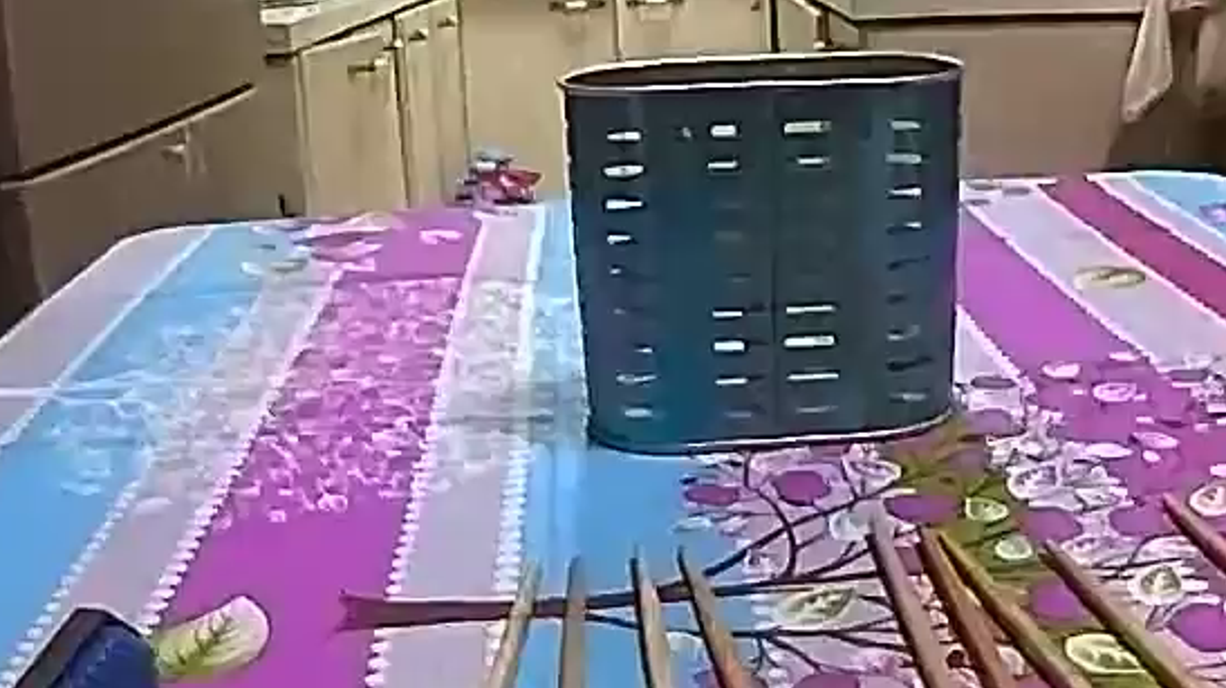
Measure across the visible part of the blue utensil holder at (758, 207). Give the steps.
Physical size: about 14.2 cm
Edge pixels: (577, 261), (955, 239)
Apparent size = sqrt((955 - 577)^2 + (261 - 239)^2) = 379 px
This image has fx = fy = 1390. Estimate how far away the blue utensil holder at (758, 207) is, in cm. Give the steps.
Distance from the camera = focal length * physical size / apparent size = 1390 * 14.2 / 379 = 52.1 cm
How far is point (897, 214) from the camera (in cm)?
50.6
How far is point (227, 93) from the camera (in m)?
1.387
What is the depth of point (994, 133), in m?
1.952
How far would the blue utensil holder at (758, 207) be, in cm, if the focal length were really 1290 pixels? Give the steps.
Distance from the camera = focal length * physical size / apparent size = 1290 * 14.2 / 379 = 48.3 cm
